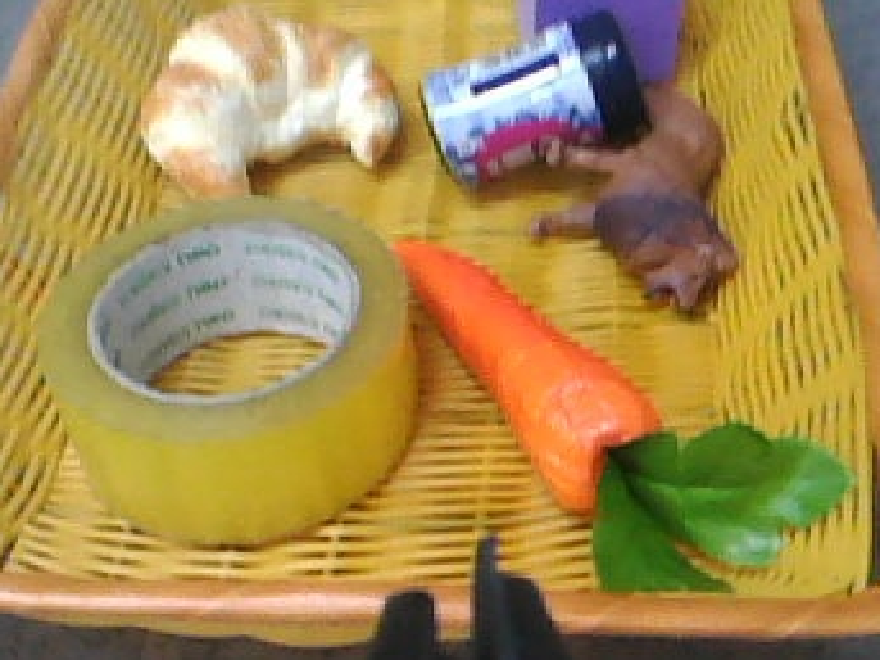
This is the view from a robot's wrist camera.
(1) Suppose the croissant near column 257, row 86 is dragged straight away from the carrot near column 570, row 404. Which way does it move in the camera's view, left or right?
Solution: left
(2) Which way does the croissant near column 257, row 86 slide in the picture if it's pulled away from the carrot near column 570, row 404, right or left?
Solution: left
